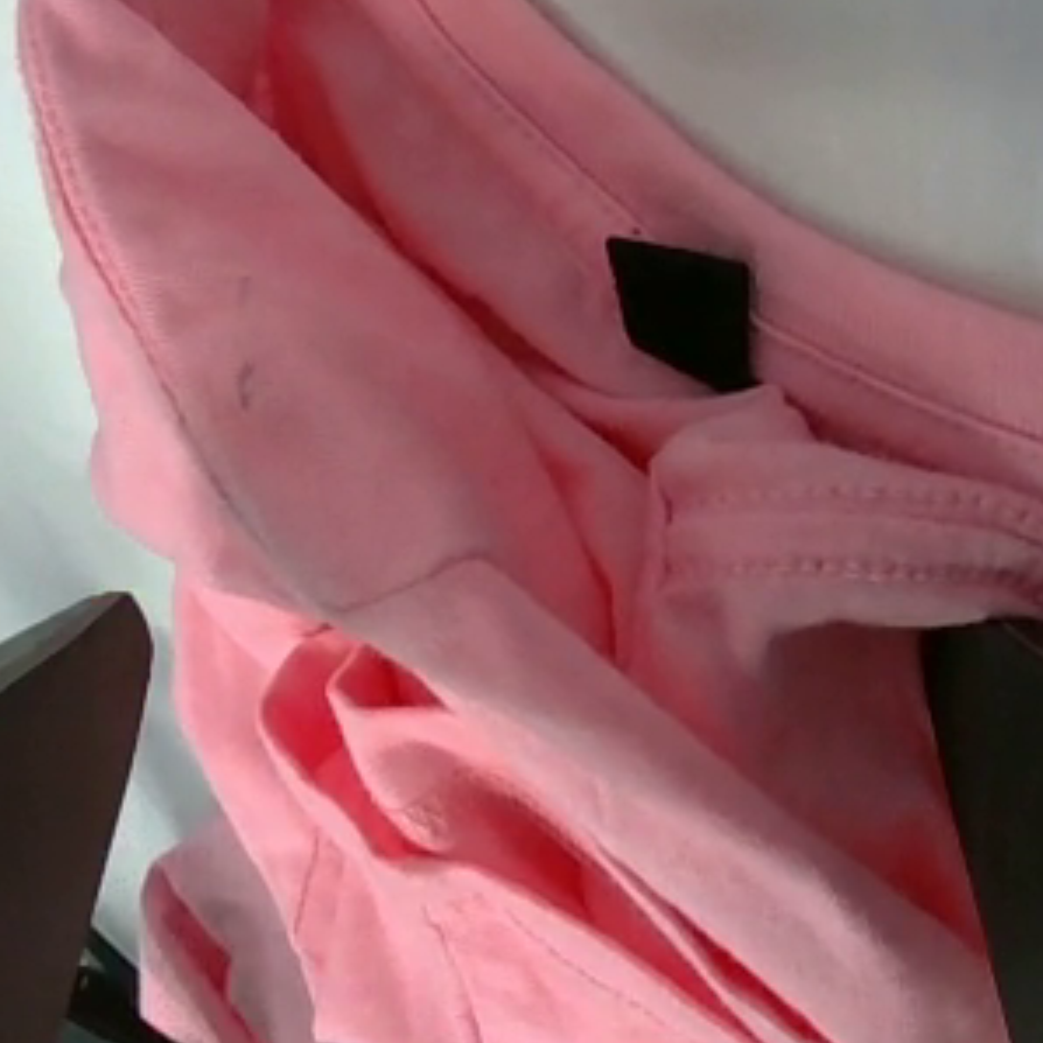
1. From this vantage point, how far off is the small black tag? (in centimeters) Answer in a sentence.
The small black tag sits about 14.5 cm away.
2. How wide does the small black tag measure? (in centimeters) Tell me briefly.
Around 1.4 cm, I'd say.
